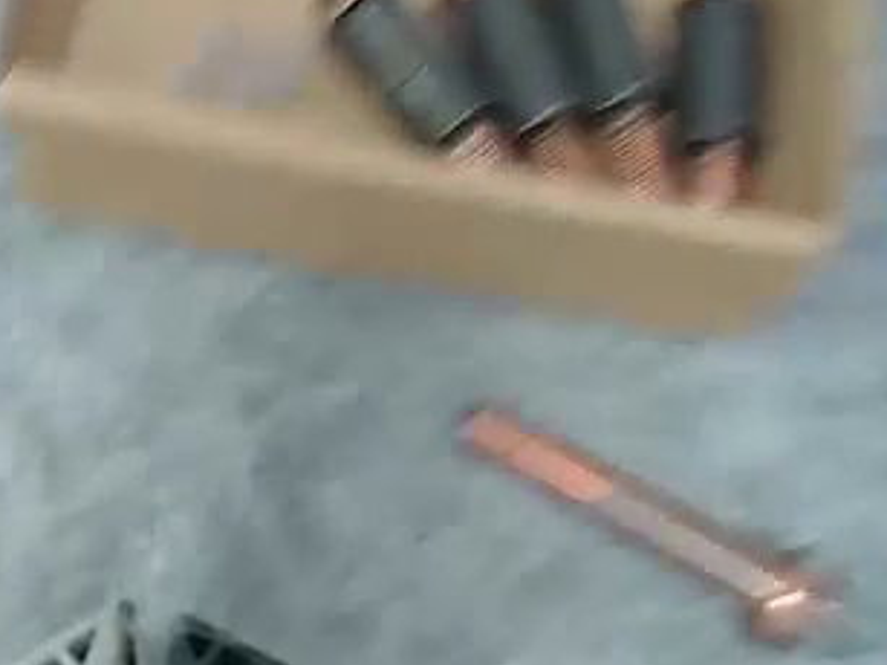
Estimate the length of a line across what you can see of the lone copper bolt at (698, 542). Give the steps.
Real span ≈ 6.5 cm
Endpoints: (501, 411), (826, 627)
Span in pixels = √((826 − 501)² + (627 − 411)²) = 390 px
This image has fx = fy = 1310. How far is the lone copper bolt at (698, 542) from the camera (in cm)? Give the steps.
Depth = focal length × real span ÷ span in pixels = 1310 × 6.5 ÷ 390 = 21.8 cm
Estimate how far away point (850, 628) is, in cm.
22.2
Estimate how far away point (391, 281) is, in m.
0.24
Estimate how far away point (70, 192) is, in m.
0.24
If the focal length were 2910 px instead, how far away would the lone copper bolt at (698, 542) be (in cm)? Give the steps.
Depth = focal length × real span ÷ span in pixels = 2910 × 6.5 ÷ 390 = 48.5 cm
